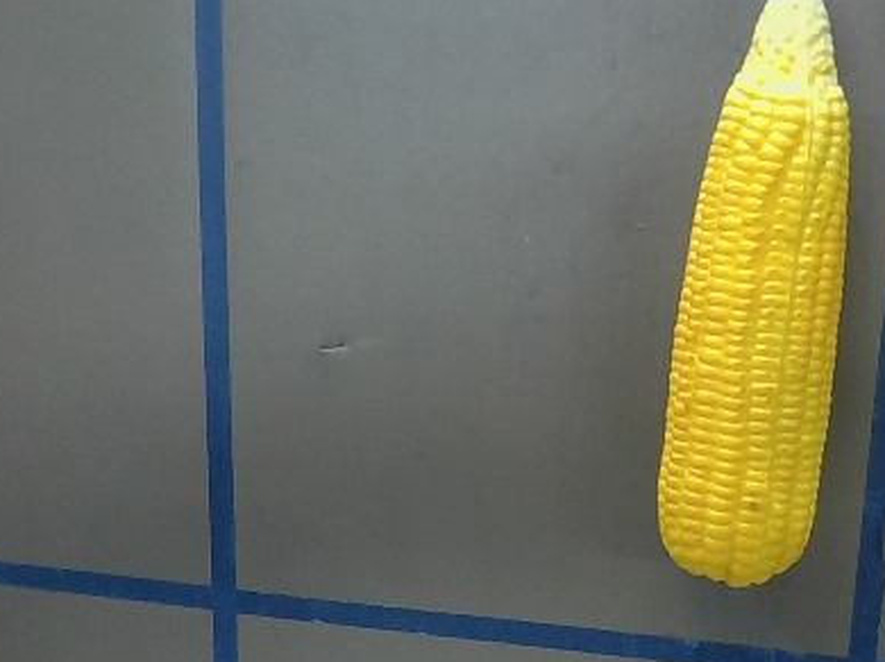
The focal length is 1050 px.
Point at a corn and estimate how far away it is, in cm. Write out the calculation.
Pixel: (747, 418)
Edge pixels: (686, 270), (842, 288)
Size in pixels = √((842 − 686)² + (288 − 270)²) = 157 px
Real size ≈ 4.7 cm
Distance from the camera = focal length × real size / size in pixels = 1050 × 4.7 / 157 = 31.4 cm
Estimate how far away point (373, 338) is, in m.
0.373
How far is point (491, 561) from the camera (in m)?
0.382
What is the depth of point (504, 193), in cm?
35.6
